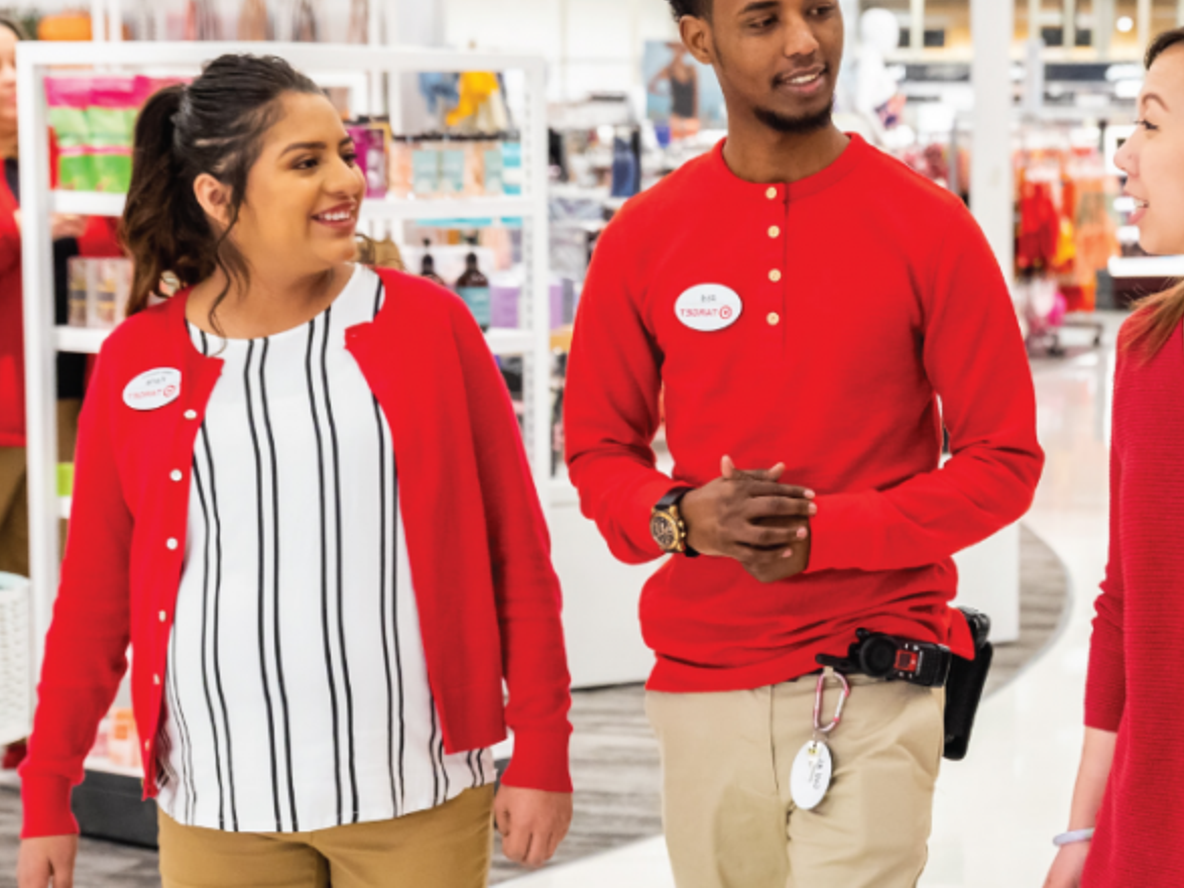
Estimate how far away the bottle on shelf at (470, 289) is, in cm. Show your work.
Endpoints: (469, 251), (486, 328)
Real size: about 18.6 cm
Size in the image = sqrt((486 - 469)^2 + (328 - 251)^2) = 79 px
Focal length: about 1890 px
Depth = focal length * real size / size in the image = 1890 * 18.6 / 79 = 445.0 cm
